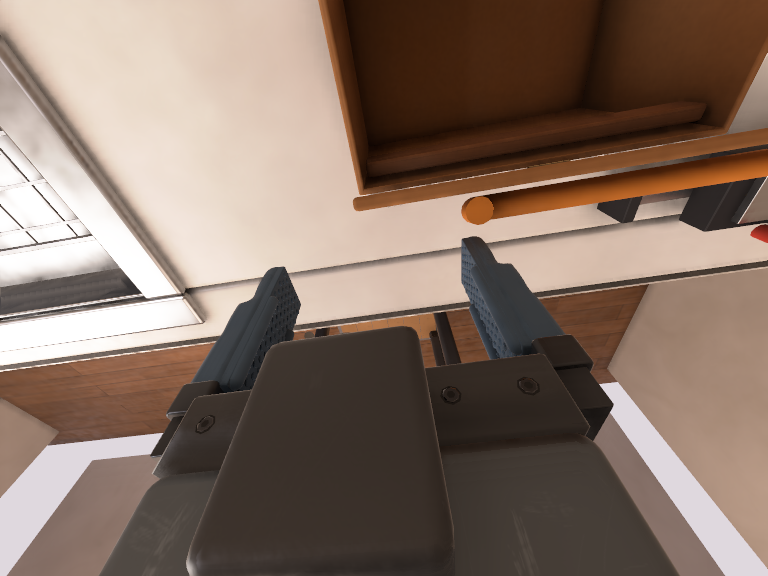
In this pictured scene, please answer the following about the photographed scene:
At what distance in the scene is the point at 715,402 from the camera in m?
1.381

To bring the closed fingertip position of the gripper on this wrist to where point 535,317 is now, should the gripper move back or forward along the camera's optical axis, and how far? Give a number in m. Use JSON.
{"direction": "back", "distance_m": 0.064}

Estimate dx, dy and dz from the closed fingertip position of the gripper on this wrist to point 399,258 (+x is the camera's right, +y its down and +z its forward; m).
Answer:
(0.031, -0.041, 0.313)

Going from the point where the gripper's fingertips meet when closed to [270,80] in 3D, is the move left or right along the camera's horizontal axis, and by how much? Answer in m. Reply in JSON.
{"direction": "left", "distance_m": 0.125}

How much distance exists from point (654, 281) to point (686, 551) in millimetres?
2424

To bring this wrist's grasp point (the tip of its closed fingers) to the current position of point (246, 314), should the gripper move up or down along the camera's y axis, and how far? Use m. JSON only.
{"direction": "down", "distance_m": 0.019}

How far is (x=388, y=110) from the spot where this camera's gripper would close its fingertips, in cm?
27.1

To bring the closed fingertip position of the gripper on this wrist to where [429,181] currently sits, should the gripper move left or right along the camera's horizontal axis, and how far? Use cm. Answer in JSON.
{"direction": "right", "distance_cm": 4.0}

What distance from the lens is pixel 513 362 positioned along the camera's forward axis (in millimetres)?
70

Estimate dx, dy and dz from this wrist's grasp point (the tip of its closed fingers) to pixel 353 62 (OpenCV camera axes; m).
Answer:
(-0.028, -0.233, 0.143)

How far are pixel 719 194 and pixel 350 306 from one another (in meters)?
0.530

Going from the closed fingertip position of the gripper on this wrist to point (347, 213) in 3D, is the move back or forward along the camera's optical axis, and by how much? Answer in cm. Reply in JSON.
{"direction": "forward", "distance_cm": 25.9}

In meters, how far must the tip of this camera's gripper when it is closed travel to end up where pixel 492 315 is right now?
0.073

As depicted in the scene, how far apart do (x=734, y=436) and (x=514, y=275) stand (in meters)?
2.114

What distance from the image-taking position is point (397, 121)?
0.343 meters

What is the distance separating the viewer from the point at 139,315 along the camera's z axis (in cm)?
50.4

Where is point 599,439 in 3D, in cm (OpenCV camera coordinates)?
(172.4, 121.2, 225.1)

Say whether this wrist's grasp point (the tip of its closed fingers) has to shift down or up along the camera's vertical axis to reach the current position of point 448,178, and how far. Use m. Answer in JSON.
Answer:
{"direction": "up", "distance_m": 0.076}

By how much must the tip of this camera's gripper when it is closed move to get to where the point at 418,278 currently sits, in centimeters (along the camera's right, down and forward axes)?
(6.5, -0.8, 33.2)

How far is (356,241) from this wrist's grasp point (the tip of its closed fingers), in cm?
29.6
